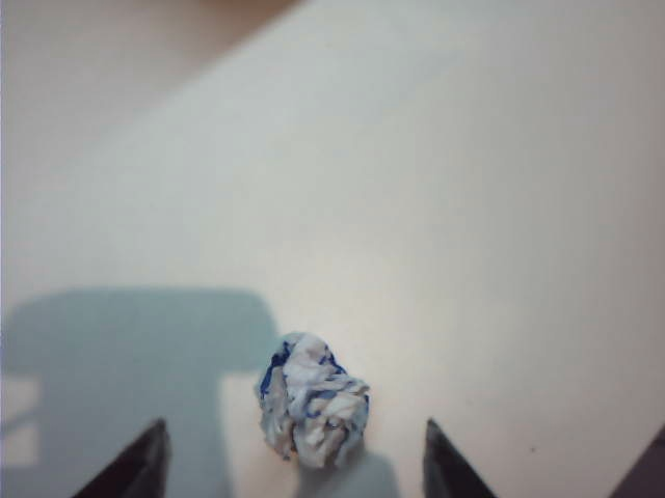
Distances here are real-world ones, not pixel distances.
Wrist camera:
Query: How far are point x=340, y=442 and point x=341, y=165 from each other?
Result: 0.096 meters
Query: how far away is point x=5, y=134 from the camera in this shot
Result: 0.161 meters
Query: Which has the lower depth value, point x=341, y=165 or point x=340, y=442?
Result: point x=340, y=442
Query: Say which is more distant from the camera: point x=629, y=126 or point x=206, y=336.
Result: point x=629, y=126
